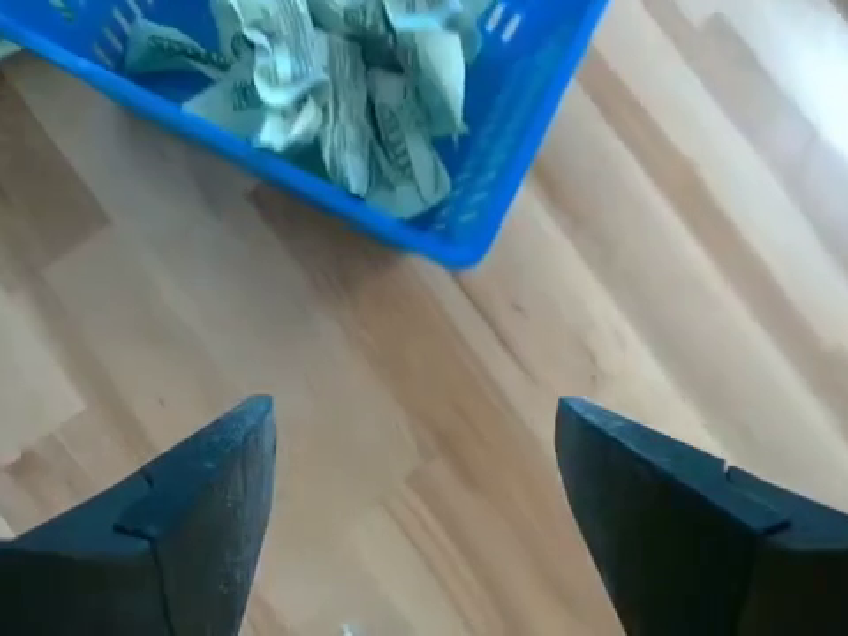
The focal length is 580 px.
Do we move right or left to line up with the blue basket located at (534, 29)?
right
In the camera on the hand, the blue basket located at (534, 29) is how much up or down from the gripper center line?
up by 8 centimetres
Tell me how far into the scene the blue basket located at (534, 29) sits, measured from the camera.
approximately 20 centimetres
